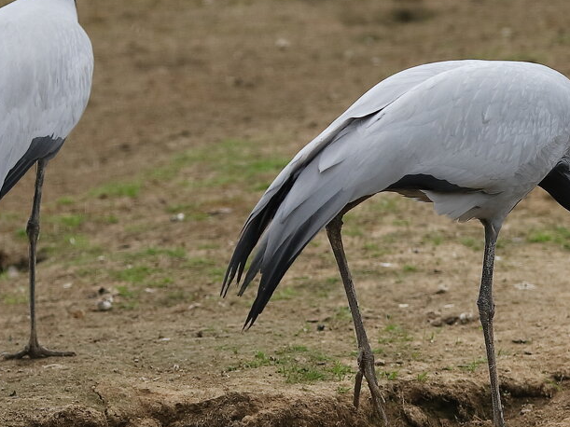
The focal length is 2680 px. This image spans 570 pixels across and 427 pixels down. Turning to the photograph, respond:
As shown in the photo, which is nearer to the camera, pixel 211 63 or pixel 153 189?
pixel 153 189

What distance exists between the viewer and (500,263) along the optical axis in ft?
42.4

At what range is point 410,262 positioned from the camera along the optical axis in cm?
1293

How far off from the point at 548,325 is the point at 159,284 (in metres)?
2.11

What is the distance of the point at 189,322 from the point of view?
464 inches

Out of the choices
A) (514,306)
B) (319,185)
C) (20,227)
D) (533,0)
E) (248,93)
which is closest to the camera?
(319,185)

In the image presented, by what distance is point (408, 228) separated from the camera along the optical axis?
542 inches

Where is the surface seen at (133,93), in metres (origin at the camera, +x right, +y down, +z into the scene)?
(-1.12, -0.88, 19.77)

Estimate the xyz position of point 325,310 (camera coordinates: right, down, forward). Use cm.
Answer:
(18, 43, 1193)

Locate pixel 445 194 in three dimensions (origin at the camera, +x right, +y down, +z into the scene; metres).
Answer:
(0.57, -0.07, 9.49)

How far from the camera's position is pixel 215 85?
65.5 feet

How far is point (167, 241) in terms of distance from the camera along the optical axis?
13.8 m

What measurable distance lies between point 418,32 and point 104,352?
447 inches

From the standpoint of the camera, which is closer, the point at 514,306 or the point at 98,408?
the point at 98,408

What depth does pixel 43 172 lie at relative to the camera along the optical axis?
11412 mm

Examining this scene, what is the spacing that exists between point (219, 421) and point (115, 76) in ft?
35.5

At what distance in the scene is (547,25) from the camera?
72.1 ft

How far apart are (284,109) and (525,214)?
14.6 ft

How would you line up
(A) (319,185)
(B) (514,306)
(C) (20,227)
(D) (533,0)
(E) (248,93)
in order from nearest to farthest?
(A) (319,185) < (B) (514,306) < (C) (20,227) < (E) (248,93) < (D) (533,0)

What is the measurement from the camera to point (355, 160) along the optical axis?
358 inches

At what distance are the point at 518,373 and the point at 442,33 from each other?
37.4 ft

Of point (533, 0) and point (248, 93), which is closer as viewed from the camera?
point (248, 93)

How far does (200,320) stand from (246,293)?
109cm
